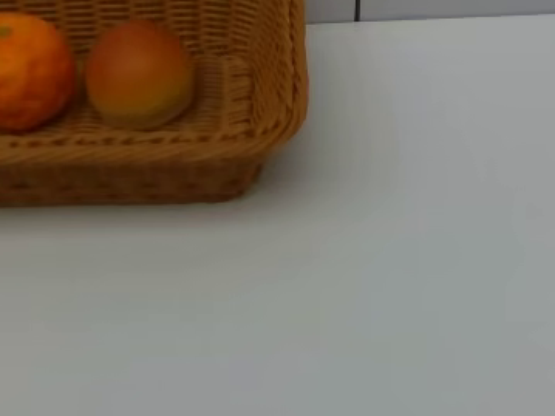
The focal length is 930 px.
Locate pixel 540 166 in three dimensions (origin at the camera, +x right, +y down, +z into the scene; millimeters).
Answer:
(158, -24, 578)

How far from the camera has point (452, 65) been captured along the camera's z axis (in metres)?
0.658

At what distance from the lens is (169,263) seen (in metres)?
0.527

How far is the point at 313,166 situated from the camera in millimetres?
585

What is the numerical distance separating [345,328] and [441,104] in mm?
203

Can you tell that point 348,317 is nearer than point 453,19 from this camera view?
Yes

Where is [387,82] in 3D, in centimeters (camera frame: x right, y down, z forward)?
(7.4, -8.4, 64.7)

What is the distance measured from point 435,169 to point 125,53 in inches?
7.92

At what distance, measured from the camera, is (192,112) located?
0.612 m

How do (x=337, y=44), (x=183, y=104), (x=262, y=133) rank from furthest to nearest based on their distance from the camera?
1. (x=337, y=44)
2. (x=183, y=104)
3. (x=262, y=133)

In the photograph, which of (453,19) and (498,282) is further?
(453,19)

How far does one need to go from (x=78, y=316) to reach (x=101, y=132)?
0.143 m

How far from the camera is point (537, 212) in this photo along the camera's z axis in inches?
21.61

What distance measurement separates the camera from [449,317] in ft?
1.615

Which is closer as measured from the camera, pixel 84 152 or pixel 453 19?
pixel 84 152

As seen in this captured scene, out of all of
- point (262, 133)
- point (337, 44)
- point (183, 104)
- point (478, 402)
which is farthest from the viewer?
point (337, 44)

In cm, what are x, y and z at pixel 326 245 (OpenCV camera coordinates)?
(2.8, 2.1, 53.5)

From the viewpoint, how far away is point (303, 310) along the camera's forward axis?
19.66 inches

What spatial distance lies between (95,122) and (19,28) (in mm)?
73

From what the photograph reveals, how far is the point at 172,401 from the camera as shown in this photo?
1.500 ft

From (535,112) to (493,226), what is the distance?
113mm

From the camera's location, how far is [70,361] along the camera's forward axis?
0.477m

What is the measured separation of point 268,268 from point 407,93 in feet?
0.600
